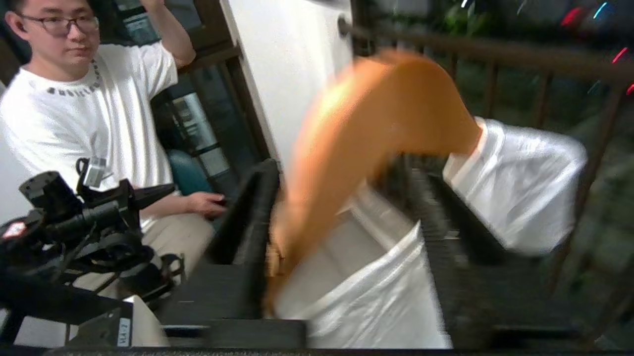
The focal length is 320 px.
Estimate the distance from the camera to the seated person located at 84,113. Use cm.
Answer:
The seated person located at 84,113 lies at roughly 87.3 centimetres from the camera.
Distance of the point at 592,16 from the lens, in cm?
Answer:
From the viewpoint of this photo, the point at 592,16 is 56.6 centimetres away.
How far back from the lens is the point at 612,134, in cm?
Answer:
From the viewpoint of this photo, the point at 612,134 is 57.9 centimetres away.
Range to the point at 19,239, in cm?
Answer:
Relative to the camera, the point at 19,239 sits at a depth of 49.8 centimetres.
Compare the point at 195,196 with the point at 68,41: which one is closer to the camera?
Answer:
Of the point at 68,41 and the point at 195,196, the one nearer the lens is the point at 68,41.
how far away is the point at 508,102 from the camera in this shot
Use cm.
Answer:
Seen from the camera, the point at 508,102 lies at a depth of 74.3 centimetres.
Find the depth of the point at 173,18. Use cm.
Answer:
Seen from the camera, the point at 173,18 lies at a depth of 97.7 centimetres.
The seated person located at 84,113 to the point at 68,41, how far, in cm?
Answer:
The direct distance between the seated person located at 84,113 and the point at 68,41 works out to 18.6 centimetres.
